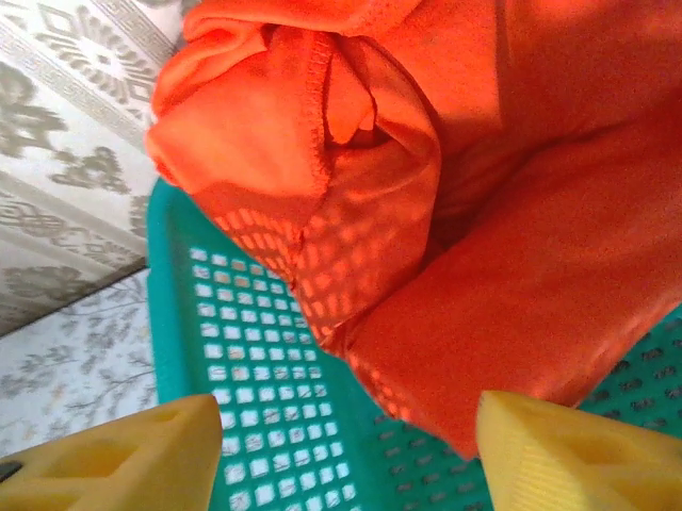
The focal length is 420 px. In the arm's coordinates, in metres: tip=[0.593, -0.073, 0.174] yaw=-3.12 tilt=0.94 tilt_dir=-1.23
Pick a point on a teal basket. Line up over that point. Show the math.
Teal basket: pixel (311, 446)
Spot straight below the gripper: (428, 425)
Error right in the image ~ -0.065 m
Error up in the image ~ -0.007 m
Image right, in the arm's axes = (cos(yaw), sin(yaw)) = (cos(-3.12), sin(-3.12)) = (-1.000, -0.022)
Image up, in the arm's axes = (-sin(yaw), cos(yaw)) = (0.022, -1.000)
Move = error right * image right + error up * image up = -0.065 * (-1.000, -0.022) + (-0.007) * (0.022, -1.000) = (0.065, 0.008) m
New position = tip + move = (0.593, -0.073) + (0.065, 0.008) = (0.658, -0.065) m
Distance to move = sqrt(0.065**2 + 0.008**2) = 0.065 m
Lined up before the move (within 0.02 m)? 0.065 >= 0.02, so no
